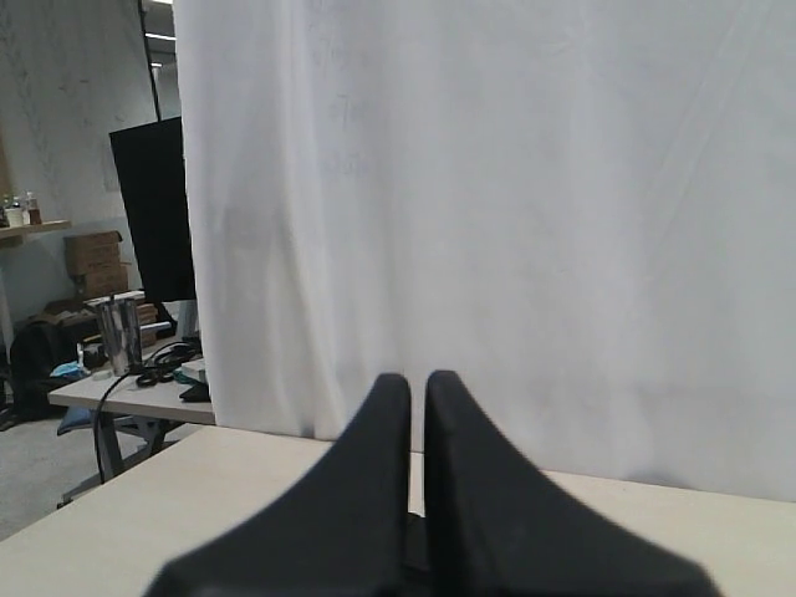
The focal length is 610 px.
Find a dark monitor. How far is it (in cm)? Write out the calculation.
Location: (147, 152)
Opposite edges: (145, 124), (161, 300)
Size in the image = √((161 − 145)² + (300 − 124)²) = 177 px
Actual size ≈ 39.0 cm
Distance from the camera = focal length × actual size / size in the image = 610 × 39.0 / 177 = 134.4 cm
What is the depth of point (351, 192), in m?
0.835
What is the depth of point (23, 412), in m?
3.726
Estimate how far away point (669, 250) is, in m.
0.658
